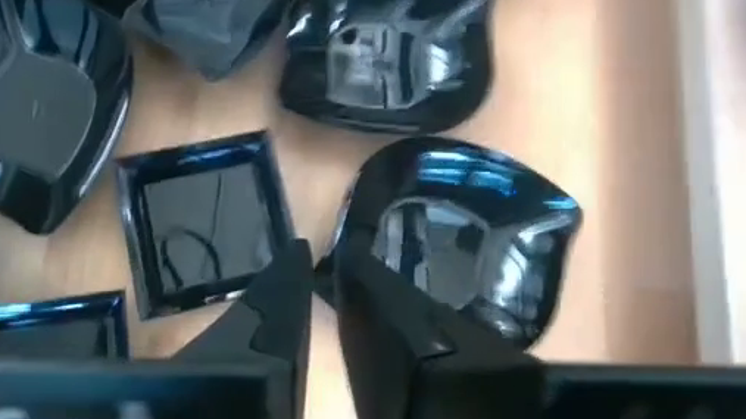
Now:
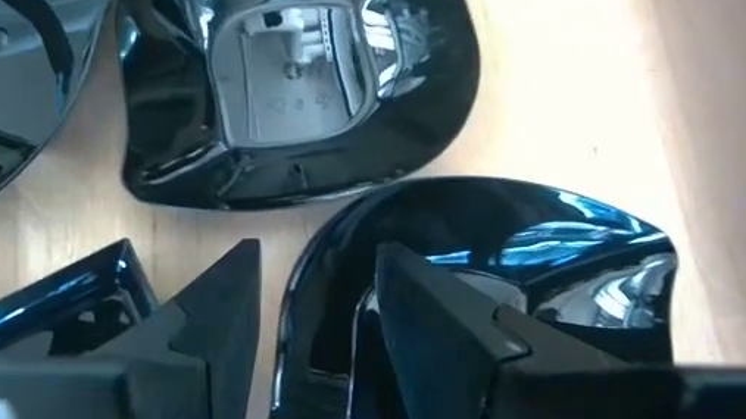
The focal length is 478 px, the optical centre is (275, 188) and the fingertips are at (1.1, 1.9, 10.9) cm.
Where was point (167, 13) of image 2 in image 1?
[318, 14]
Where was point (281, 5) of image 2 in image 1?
[379, 25]
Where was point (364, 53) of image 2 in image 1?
[423, 64]
